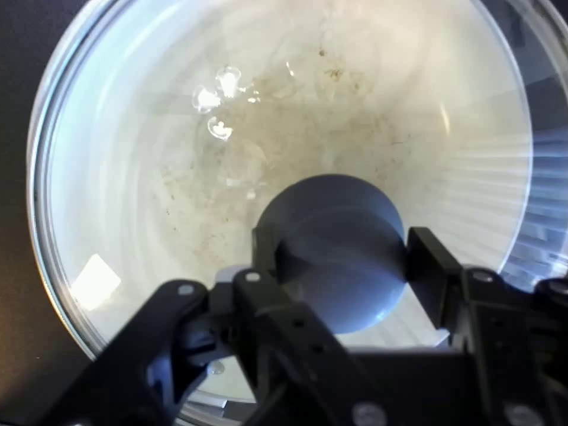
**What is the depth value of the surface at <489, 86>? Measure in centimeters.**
About 24.1 cm.

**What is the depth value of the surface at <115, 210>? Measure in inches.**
About 10.2 in.

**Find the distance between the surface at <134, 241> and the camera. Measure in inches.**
About 10.7 in.

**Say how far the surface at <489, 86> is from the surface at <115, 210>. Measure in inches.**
About 8.8 in.

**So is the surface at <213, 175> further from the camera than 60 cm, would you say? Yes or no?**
No.

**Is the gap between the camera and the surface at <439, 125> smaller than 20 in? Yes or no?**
Yes.

